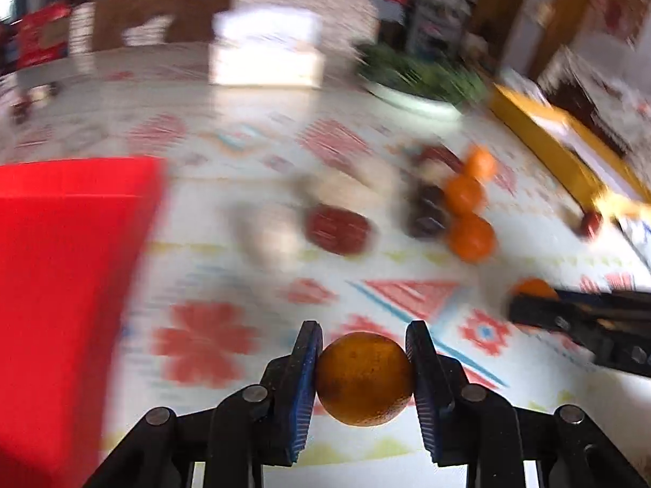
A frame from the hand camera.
If the red date at 343,232 and the orange at 471,237 traded places in a tray, with the orange at 471,237 moving to where the red date at 343,232 is, which way in the image would the orange at 471,237 move, left or right?
1) left
2) right
-> 1
If this photo were flipped left-to-right, on which side would the orange at 471,237 appear, right or left?
1) left
2) right
-> 1
